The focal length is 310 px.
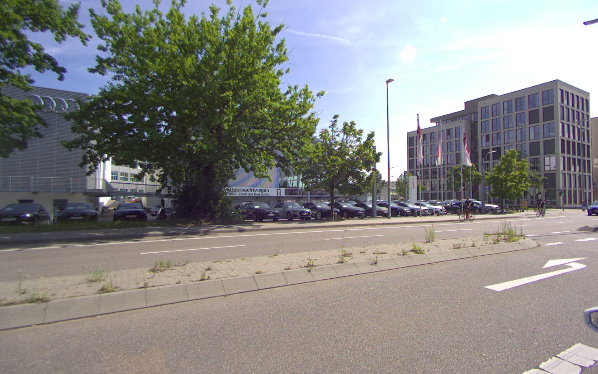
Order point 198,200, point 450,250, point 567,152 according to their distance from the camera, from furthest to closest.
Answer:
1. point 567,152
2. point 198,200
3. point 450,250

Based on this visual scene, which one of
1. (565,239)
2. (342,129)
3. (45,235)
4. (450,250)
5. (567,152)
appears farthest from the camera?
(567,152)

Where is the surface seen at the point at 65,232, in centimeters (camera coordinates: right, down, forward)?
(-927, 161, 1206)

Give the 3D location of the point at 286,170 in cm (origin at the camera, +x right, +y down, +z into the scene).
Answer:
(-85, -106, 1780)

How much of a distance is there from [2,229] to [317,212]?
18.2 m

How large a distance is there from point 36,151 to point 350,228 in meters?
30.3

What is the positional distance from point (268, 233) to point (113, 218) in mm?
9197

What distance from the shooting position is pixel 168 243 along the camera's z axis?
31.1 ft

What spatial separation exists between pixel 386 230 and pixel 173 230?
9258 millimetres

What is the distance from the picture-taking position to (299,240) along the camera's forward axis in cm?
989

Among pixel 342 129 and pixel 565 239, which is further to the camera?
pixel 342 129

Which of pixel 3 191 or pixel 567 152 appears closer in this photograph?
pixel 3 191

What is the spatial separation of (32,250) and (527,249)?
13.3 metres

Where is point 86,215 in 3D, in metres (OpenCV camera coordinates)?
(-10.95, 1.29, 15.61)

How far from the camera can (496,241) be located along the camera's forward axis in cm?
831

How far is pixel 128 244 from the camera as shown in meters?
9.41

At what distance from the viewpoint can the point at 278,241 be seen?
9716 millimetres

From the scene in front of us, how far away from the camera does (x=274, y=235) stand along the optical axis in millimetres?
11540

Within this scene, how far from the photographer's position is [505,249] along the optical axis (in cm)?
797

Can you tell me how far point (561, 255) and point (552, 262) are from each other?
3.63 feet

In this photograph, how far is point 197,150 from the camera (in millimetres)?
17253

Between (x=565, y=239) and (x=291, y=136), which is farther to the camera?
(x=291, y=136)

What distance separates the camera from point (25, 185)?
26.5 m
